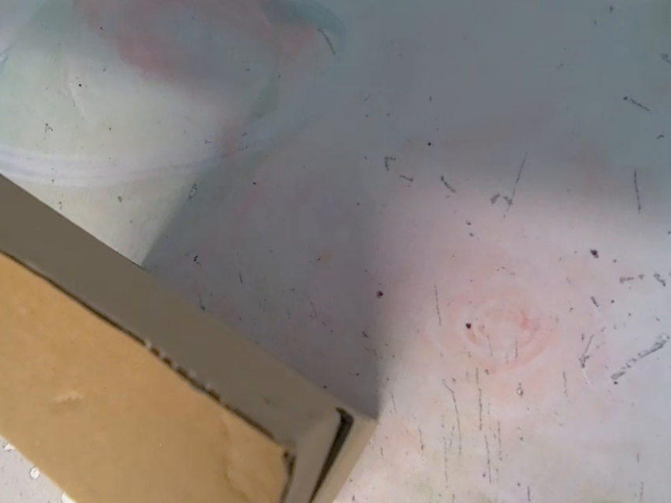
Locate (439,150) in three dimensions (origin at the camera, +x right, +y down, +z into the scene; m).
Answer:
(0.048, -0.046, 0.283)

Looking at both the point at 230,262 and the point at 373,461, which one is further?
the point at 230,262

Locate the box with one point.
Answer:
[66,378]

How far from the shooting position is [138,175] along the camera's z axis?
307 millimetres

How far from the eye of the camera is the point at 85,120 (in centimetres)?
31.9

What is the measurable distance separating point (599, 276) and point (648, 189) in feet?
0.137

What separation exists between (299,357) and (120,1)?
0.236m

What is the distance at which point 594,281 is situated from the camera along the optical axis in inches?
10.36

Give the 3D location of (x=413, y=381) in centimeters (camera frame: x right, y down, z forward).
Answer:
(3.5, 6.0, 26.7)

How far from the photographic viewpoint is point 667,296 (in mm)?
258

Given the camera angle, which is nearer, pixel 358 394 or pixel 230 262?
pixel 358 394

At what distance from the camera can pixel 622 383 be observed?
10.04 inches

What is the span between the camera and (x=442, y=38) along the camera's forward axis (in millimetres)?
292

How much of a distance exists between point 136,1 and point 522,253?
0.858ft

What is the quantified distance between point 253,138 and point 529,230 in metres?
0.146

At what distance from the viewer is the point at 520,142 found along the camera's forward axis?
0.912ft

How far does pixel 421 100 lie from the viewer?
288 millimetres

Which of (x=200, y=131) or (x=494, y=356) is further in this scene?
(x=200, y=131)
